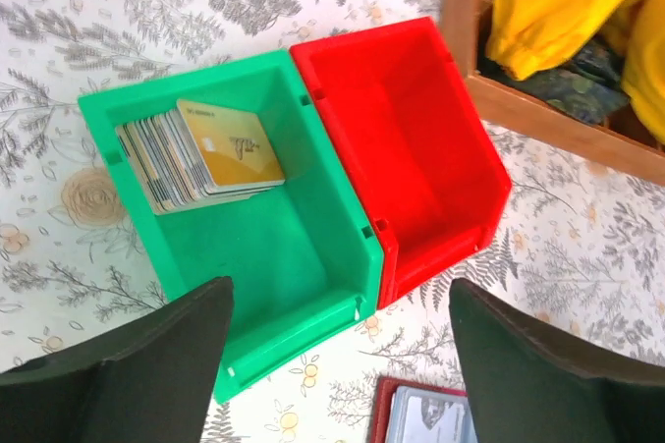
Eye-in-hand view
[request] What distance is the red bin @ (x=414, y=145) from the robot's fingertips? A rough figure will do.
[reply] 10in
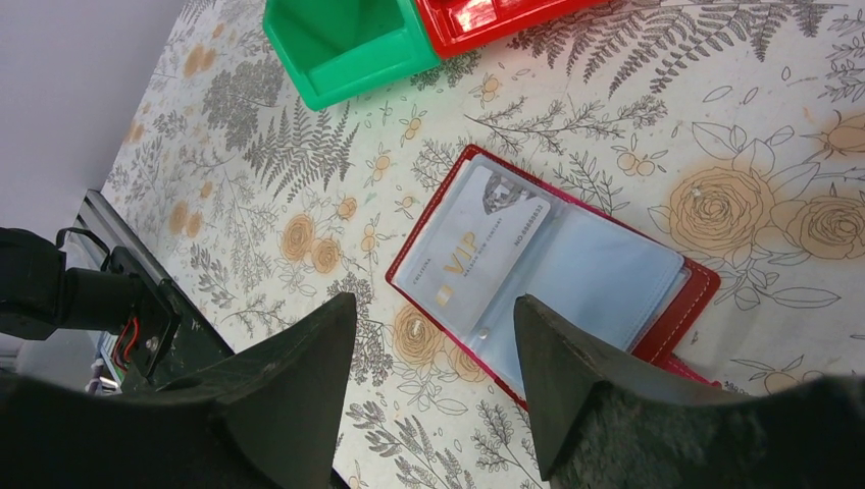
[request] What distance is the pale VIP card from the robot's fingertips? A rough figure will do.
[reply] 4in
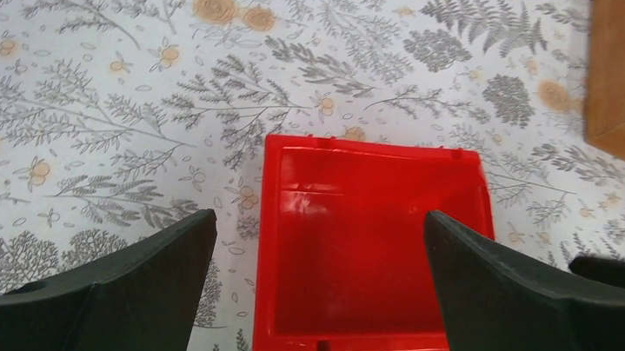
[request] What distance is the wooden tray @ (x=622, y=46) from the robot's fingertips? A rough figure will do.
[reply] 17in
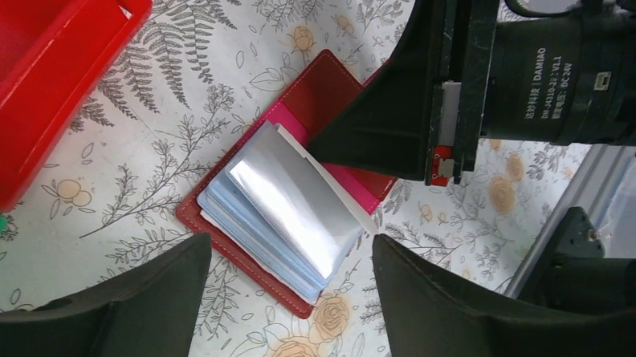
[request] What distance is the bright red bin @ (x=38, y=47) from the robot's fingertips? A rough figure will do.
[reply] 5in
